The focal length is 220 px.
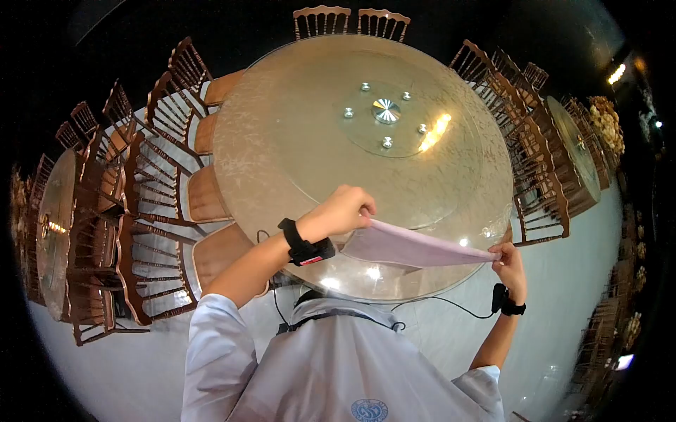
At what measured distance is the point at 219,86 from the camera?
1.193 m

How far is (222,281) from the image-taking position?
277mm

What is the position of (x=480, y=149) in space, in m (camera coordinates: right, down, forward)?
(0.772, -0.297, 0.998)

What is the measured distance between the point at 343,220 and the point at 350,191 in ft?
0.160

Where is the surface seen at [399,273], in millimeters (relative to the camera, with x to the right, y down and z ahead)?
(205, 245, 708)

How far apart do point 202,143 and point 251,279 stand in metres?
1.200

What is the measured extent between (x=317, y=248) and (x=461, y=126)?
109.3cm

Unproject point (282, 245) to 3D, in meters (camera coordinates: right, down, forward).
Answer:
(-0.084, 0.062, 0.301)

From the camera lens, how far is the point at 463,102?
1106 millimetres

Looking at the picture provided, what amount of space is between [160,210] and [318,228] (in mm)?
1888

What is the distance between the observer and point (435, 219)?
31.44 inches

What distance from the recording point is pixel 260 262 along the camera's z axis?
28.0 cm

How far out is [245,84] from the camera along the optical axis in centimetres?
91.2

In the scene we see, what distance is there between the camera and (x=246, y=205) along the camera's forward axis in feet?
2.351

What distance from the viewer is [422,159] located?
0.904 metres

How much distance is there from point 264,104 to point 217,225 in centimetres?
90.1

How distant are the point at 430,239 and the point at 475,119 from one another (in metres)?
1.088

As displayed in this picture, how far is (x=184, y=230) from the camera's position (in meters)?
1.275
